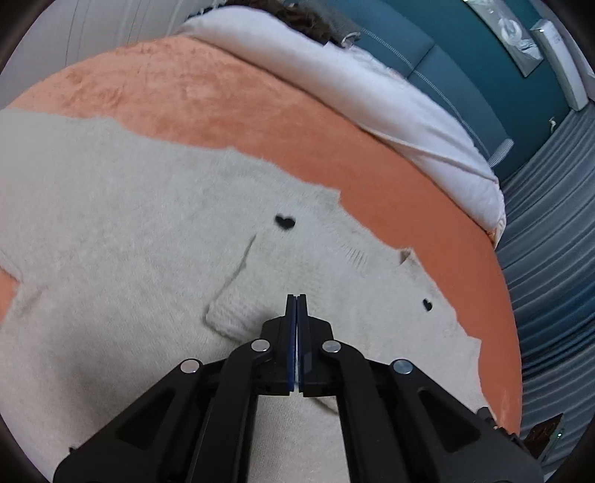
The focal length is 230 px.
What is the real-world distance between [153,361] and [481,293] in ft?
2.491

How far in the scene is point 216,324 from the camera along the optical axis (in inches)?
5.21

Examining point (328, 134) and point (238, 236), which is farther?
point (328, 134)

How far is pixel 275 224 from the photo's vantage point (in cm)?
20.2

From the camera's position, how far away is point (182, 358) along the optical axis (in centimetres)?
11.0

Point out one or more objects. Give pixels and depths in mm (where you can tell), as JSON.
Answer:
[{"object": "orange blanket", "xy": [231, 100], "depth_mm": 318}, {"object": "white duvet", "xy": [372, 88], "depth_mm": 502}, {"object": "teal headboard", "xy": [461, 76]}, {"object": "cream fuzzy knit cardigan", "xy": [123, 222], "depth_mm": 127}, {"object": "folded ribbed cuff", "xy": [238, 308], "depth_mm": 146}]

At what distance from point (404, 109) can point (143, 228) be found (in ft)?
2.314

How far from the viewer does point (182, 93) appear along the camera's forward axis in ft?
0.875

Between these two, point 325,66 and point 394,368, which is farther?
point 325,66

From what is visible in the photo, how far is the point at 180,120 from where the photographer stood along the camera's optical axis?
23.8cm

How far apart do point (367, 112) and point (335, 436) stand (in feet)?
2.191

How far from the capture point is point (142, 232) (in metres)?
0.133

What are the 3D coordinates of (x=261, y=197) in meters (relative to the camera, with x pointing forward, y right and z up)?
(0.209, -0.034, 0.041)

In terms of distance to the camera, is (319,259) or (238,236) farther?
(319,259)

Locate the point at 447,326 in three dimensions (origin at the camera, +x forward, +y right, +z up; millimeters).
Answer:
(263, 215, -121)

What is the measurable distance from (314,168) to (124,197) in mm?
260

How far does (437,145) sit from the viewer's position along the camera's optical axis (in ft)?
2.049

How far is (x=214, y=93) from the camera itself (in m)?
0.304
